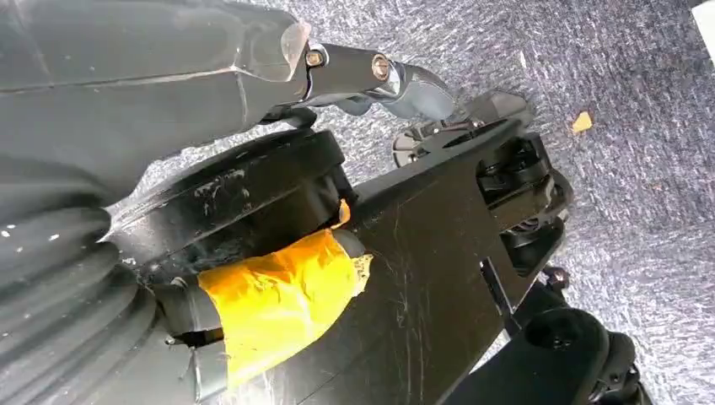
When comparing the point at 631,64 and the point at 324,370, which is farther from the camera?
the point at 631,64

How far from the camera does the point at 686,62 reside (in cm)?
45.3

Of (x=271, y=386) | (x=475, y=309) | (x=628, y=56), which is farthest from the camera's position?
(x=628, y=56)

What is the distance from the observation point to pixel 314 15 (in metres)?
0.621

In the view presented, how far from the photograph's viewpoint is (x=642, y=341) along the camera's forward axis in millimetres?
610

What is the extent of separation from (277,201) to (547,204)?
14.4cm

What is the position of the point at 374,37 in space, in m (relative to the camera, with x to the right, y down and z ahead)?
(0.019, -0.276, 0.595)

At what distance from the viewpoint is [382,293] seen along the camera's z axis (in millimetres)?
139

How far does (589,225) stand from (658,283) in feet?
0.462

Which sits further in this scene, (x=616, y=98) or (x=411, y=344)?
(x=616, y=98)

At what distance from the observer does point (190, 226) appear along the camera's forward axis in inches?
4.55

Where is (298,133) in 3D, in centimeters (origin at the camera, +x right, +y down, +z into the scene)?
(-2.5, -2.7, 13.9)

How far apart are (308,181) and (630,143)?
554 mm

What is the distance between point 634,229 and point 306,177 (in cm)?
60.4

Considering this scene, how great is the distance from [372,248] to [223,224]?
54mm

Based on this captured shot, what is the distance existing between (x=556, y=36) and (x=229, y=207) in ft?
1.779

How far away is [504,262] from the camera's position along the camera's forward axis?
0.182 meters

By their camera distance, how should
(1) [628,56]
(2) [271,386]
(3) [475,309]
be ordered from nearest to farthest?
1. (2) [271,386]
2. (3) [475,309]
3. (1) [628,56]

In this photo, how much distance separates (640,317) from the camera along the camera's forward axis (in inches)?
23.49

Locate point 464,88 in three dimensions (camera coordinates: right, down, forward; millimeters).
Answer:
(159, -184, 570)

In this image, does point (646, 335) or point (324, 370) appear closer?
point (324, 370)

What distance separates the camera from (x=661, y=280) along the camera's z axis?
56.1 cm

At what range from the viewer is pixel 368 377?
0.436 ft
